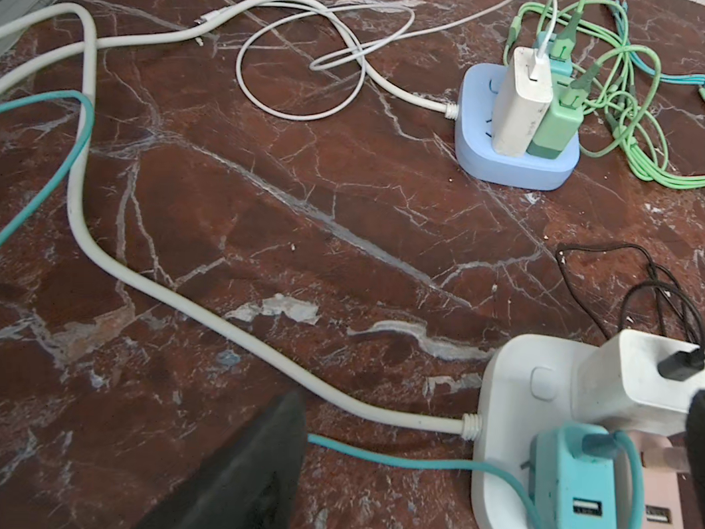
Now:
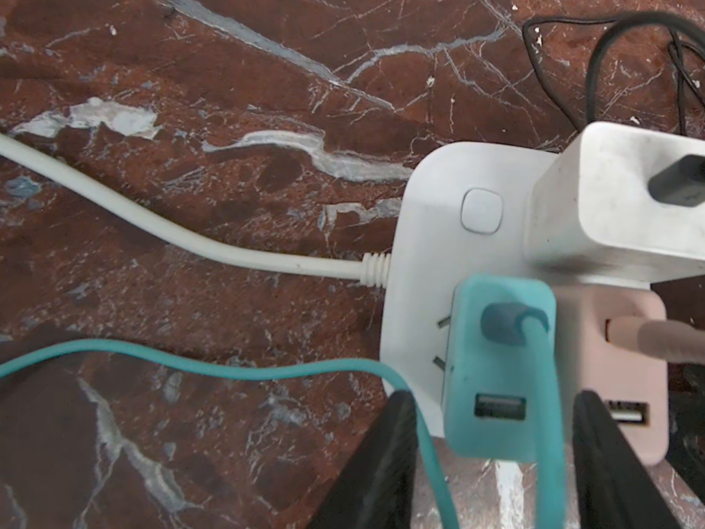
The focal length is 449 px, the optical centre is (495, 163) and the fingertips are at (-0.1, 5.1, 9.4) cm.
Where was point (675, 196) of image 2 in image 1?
[672, 374]
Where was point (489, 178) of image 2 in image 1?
[547, 360]
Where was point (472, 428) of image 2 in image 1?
[572, 521]
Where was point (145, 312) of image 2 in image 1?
[305, 457]
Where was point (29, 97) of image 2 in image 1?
[237, 292]
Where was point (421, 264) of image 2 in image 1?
[507, 422]
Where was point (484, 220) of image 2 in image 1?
[546, 390]
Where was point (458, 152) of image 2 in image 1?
[525, 341]
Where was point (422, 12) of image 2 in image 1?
[487, 239]
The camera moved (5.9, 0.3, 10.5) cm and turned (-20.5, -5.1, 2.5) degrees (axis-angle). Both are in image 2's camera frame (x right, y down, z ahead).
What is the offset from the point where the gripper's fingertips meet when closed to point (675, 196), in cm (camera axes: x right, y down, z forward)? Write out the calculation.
In image 1: (672, 374)
Lens distortion: small, but non-square pixels can throw off triangulation
Depth ≈ 11.4 cm
Right of the camera = (x − centre x) × depth / focal length = (675 − 495) × 11.4 / 449 = 4.6 cm
Down from the camera = (y − centre y) × depth / focal length = (196 − 163) × 11.4 / 449 = 0.8 cm
From the fingertips = (right, down, depth) − fingertips = (4.6, 0.8, 11.4) − (-0.1, 5.1, 9.4) = (4.7, -4.3, 2.0) cm
Would the fingertips close on that exact spot? no
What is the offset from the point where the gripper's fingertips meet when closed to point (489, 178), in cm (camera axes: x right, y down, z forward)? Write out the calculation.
In image 1: (547, 360)
Lens distortion: small
With the camera's turn undone = (547, 360) rotated by (20.5, 5.1, -2.5) degrees = (587, 186)
Parallax in x = 587 − 489 = 98 px
Pixels from centre = 587 − 495 = 92 px
Depth = (focal length × move right − pixels from centre × move ahead) / parallax = (449 × 5.9 − 92 × 10.5) / 98 = (2649.1 − 966) / 98 = 1683.1 / 98 = 17.2 cm
Right of the camera = (x − centre x) × depth / focal length = (489 − 495) × 17.2 / 449 = -0.2 cm
Down from the camera = (y − centre y) × depth / focal length = (178 − 163) × 17.2 / 449 = 0.6 cm
From the fingertips = (right, down, depth) − fingertips = (-0.2, 0.6, 17.2) − (-0.1, 5.1, 9.4) = (-0.1, -4.5, 7.8) cm
Would the fingertips close on that exact spot? no
